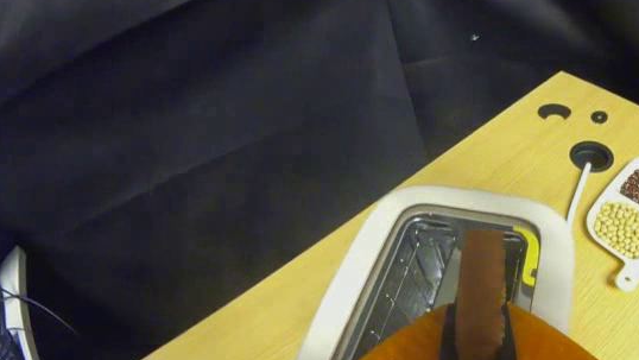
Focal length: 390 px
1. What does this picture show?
It shows a light wooden table seen from above, with a white-framed appliance-like object holding a metal rack, a white divided dish, and a dark fabric backdrop behind.
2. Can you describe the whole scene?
A light wooden table runs diagonally across the view against dark, creased fabric. A white-framed object with a metal rack inside sits on the table, partly covered by an orange rounded shape and a brown strip at the bottom of the view. To the right are a white divided dish holding pale round pieces and dark red ones, a white stick-like item, and a few small black objects.
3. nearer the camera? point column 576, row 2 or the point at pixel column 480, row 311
the point at pixel column 480, row 311
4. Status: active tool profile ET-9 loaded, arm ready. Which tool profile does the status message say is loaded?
The loaded tool profile is ET-9.
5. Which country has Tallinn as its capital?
Tallinn is the capital of Estonia.
